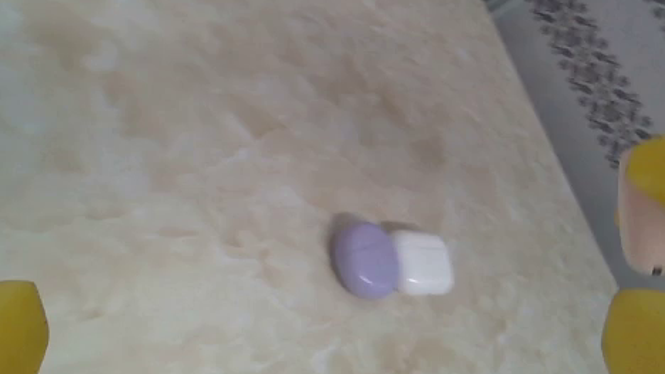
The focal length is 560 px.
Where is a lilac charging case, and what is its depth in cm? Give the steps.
Location: (365, 260)
Edge pixels: (365, 222), (365, 297)
Size in the image = 297 - 222 = 75 px
Real size ≈ 4.7 cm
Depth = focal length · real size / size in the image = 560 · 4.7 / 75 = 35.1 cm
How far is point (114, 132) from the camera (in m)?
0.29
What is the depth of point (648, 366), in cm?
7.8
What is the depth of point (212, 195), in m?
0.31
